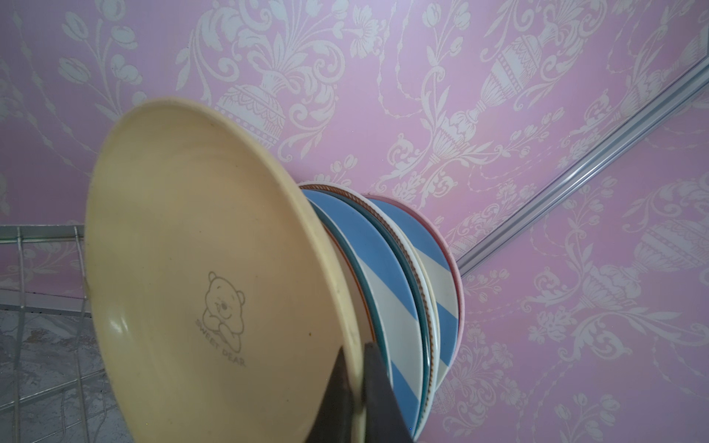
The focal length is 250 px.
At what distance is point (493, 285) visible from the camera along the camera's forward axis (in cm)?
62.7

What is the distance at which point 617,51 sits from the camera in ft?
1.334

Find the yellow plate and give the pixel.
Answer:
[199, 268]

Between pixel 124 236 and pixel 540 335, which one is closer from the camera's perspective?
pixel 124 236

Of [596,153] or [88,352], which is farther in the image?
[596,153]

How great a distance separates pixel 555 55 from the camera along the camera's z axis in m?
0.382

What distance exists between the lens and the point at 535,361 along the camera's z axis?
0.521m

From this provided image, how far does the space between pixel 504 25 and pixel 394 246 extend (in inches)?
14.23

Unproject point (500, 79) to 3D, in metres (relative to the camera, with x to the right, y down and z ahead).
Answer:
(0.221, -0.197, 0.383)

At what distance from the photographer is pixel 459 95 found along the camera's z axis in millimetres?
381

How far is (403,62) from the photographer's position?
331mm

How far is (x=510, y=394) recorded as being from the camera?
1.750 feet

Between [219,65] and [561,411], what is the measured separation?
767mm

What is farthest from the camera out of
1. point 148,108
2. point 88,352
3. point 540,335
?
point 540,335

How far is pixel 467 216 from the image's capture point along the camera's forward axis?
0.572 metres

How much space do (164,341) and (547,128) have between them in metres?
0.618

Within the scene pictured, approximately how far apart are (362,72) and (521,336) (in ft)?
1.981

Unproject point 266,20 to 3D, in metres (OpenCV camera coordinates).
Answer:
(-0.097, -0.197, 0.268)
